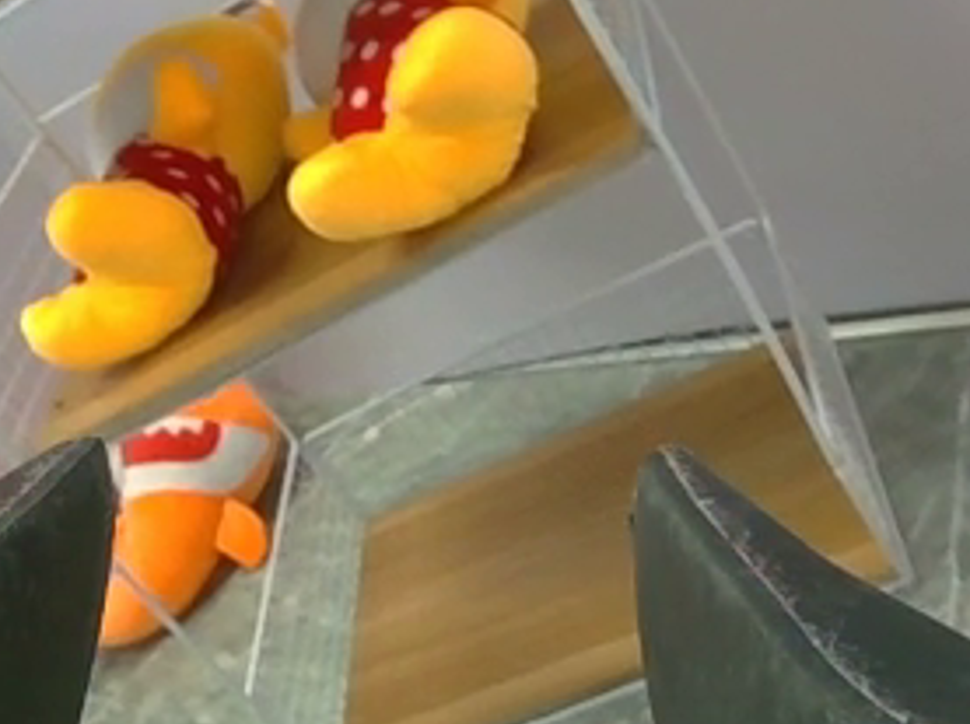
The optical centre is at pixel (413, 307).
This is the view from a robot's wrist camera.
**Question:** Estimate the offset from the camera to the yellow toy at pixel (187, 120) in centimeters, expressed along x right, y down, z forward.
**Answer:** (-9.5, -7.9, 58.6)

